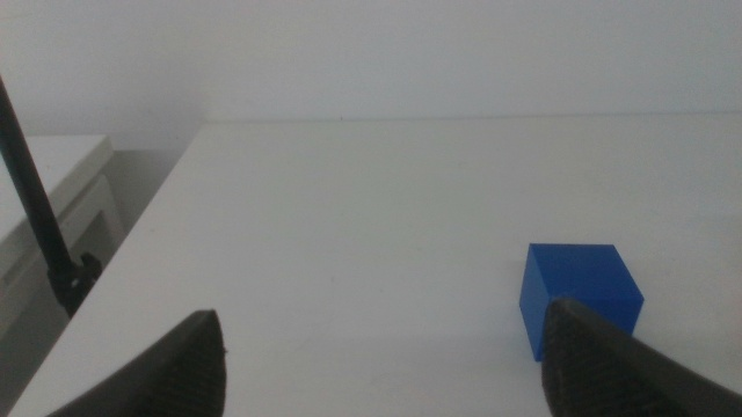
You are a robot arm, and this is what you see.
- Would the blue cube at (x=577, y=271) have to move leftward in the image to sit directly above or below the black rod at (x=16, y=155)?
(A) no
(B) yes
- B
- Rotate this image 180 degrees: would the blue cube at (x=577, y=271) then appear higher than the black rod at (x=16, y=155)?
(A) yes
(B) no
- A
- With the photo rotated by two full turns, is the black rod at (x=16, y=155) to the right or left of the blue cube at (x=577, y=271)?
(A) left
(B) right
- A
